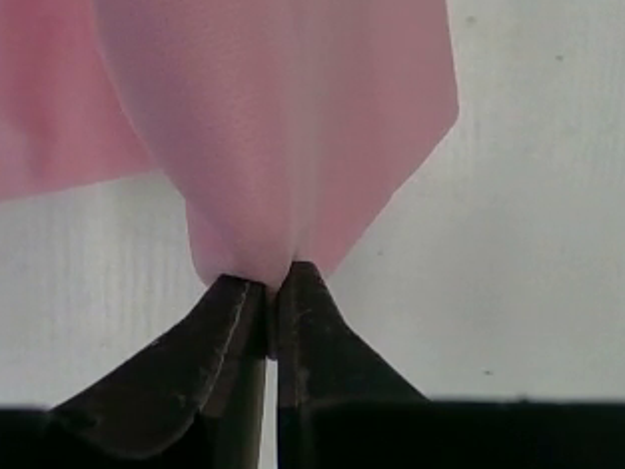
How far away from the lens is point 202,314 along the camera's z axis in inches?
4.48

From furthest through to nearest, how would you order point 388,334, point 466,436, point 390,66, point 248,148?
point 388,334, point 390,66, point 248,148, point 466,436

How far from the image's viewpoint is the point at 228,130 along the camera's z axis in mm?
138

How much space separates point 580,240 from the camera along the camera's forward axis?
320 mm

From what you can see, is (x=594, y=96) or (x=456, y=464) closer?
(x=456, y=464)

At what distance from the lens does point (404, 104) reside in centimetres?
28.1

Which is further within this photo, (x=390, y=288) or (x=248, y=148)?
(x=390, y=288)

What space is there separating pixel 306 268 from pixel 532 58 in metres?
0.193

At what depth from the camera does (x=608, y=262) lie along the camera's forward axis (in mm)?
325

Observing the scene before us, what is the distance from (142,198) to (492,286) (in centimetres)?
14.3

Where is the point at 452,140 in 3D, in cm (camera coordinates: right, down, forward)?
(5.4, -3.6, 30.0)

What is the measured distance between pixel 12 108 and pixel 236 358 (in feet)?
0.591

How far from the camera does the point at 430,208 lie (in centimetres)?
30.6

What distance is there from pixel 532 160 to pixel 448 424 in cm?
28.4

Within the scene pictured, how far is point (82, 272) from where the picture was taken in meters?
0.290

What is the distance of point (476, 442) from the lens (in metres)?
0.035

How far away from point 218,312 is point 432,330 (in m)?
0.214

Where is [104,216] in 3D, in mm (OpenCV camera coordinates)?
(-76, -7, 285)

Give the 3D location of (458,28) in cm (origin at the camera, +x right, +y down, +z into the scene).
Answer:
(5.5, -7.7, 28.9)

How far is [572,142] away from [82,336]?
0.204 meters

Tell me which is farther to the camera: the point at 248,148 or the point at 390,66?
the point at 390,66

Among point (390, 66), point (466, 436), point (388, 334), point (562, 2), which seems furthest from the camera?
point (388, 334)

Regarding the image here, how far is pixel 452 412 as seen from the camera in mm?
38
